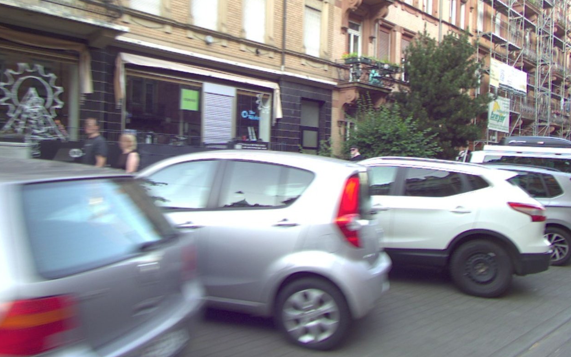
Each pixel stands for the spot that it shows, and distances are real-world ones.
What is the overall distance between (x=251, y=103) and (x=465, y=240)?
42.1 ft

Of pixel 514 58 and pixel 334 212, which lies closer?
pixel 334 212

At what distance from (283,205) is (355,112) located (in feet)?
47.5

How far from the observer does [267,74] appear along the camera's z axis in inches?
626

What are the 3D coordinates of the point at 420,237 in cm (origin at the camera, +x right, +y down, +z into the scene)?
(167, 70, 585)

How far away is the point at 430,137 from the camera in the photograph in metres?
16.4

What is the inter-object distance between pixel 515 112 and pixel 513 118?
0.48 m

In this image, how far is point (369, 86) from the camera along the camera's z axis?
18599 mm

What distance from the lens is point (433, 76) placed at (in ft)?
55.6

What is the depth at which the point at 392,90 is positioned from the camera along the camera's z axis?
1959 centimetres

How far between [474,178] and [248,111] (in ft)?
43.7

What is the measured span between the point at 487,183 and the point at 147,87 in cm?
1557

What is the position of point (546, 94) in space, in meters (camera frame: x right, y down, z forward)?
(19.99, -6.25, 36.94)

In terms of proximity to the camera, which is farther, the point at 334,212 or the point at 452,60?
the point at 452,60

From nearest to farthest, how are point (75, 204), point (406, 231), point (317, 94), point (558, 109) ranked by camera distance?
1. point (75, 204)
2. point (406, 231)
3. point (317, 94)
4. point (558, 109)

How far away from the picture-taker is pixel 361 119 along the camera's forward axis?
17708mm

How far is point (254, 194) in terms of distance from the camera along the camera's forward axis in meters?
4.04

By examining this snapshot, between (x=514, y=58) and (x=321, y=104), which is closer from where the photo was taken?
(x=321, y=104)

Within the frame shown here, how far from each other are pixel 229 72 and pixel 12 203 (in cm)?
1308

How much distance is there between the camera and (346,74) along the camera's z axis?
1887cm

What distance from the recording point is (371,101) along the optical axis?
1995 cm

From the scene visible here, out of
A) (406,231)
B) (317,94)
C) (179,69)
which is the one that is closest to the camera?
(406,231)

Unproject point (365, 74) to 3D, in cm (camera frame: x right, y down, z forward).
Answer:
(339, -427, 1968)
